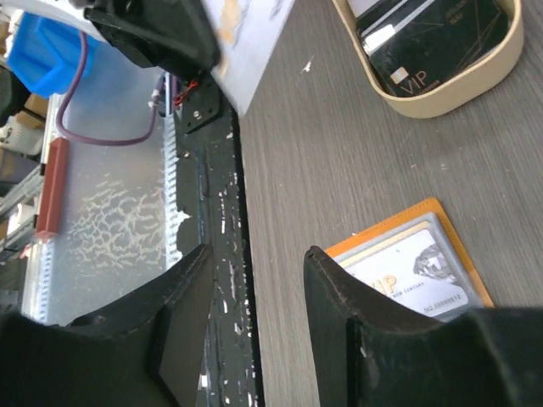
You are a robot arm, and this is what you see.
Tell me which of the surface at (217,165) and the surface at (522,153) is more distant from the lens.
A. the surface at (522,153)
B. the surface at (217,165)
B

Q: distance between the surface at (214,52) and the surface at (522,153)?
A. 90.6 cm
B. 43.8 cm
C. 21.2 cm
C

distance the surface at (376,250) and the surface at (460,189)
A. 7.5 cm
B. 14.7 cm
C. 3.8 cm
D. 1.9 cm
A

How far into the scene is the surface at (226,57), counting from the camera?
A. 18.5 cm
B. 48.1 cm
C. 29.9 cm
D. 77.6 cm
A

